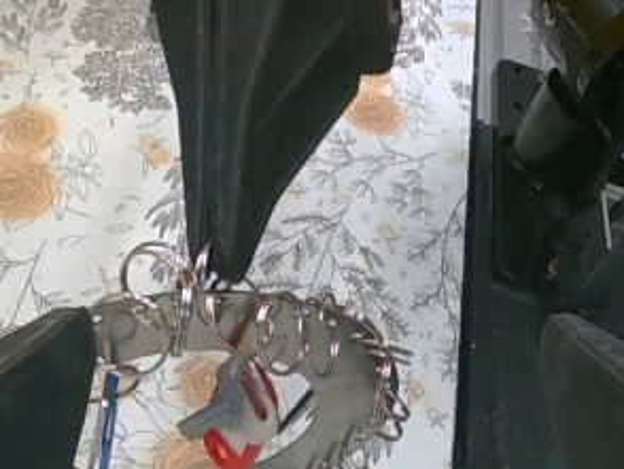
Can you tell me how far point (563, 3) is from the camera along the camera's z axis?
42.7 cm

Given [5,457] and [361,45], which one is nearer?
[5,457]

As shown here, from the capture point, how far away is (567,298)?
45.4cm

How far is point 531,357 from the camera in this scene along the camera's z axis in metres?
0.42

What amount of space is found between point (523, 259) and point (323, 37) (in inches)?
10.56

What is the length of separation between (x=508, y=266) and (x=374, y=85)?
0.503 ft

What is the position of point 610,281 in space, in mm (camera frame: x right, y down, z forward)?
(170, 27, 472)

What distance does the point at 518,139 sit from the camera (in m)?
0.50

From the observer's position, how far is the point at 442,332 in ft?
1.38

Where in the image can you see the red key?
(223, 442)

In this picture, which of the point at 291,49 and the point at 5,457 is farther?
the point at 291,49

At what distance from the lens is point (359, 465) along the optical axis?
1.182ft

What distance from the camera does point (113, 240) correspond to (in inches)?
15.88

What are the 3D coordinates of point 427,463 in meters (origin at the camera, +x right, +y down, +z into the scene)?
(0.052, 0.102, 0.370)

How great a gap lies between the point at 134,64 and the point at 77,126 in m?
0.06

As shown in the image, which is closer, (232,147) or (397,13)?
(232,147)

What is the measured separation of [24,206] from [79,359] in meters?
0.28

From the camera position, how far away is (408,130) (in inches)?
20.19
